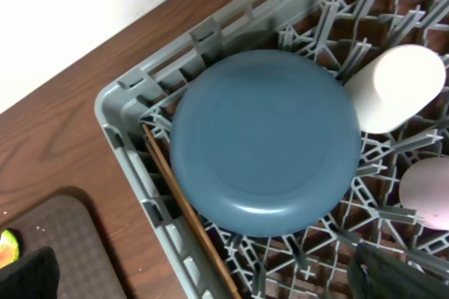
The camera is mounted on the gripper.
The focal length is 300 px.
Left of the end effector or right of it, where's the pink cup? Tell me briefly.
The pink cup? right.
How much does the wrist need to advance for the fingertips to be even with the pink cup? In inches, please. Tell me briefly.
Estimated 5.8 inches.
Which side of the fingers is the dark-blue bowl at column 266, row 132 on, and how far over? In inches, please. Tell me briefly.
2.4 inches to the right, more or less.
how far do I still have to push forward to be even with the dark-blue bowl
In inches, please. Tell me briefly.
Estimated 7.4 inches.
